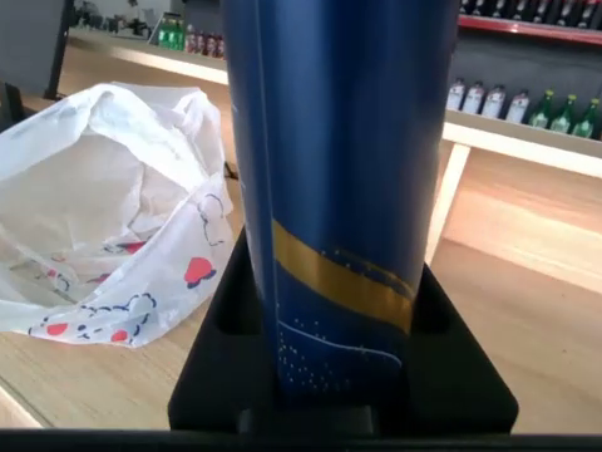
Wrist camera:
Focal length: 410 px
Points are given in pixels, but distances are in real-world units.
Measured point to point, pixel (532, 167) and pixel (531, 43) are 170.0 cm apart.
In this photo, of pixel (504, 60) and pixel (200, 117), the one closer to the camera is pixel (200, 117).
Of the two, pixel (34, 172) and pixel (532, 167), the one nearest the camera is pixel (34, 172).
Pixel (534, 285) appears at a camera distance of 51.7 cm.
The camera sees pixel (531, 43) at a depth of 185.2 cm.
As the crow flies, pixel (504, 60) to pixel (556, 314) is 182.1 cm.
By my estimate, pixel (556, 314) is 46.8 cm from the camera.
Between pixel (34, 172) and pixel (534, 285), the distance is 58.7 cm.
